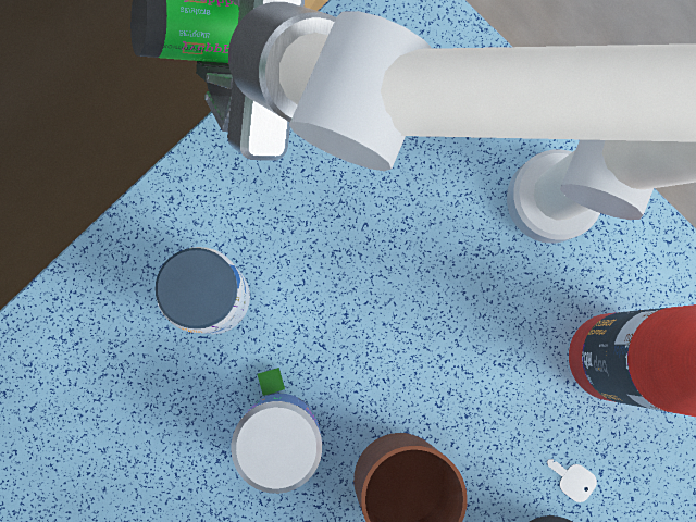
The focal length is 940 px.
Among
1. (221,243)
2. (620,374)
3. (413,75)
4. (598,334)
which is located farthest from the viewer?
(221,243)

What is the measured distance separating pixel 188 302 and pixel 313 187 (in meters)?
0.195

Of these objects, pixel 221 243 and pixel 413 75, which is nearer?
pixel 413 75

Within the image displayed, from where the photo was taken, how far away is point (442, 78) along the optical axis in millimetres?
465

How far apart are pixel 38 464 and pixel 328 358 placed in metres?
0.259

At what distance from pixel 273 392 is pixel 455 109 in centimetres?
38.8

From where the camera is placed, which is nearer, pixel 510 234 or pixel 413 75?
pixel 413 75

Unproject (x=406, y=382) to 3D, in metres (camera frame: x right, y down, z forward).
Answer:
(0.050, 0.104, 0.812)

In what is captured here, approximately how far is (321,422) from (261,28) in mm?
367

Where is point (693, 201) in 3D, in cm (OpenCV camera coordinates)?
(49.4, -8.5, 135.3)

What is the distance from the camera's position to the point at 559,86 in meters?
0.442

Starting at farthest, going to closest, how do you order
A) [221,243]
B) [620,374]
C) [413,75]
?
[221,243] → [620,374] → [413,75]

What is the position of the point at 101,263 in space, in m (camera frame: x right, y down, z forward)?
(-0.211, 0.002, 0.808)

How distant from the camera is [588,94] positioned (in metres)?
0.437

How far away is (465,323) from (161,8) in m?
0.361

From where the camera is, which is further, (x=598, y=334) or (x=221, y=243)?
(x=221, y=243)

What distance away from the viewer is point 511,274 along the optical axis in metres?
0.825

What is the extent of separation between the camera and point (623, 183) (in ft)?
2.037

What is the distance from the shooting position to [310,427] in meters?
0.684

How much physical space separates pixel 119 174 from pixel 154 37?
2.538 ft

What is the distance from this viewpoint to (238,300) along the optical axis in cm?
69.5

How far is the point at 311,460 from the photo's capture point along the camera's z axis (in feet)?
2.238

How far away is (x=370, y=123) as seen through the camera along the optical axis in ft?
1.563
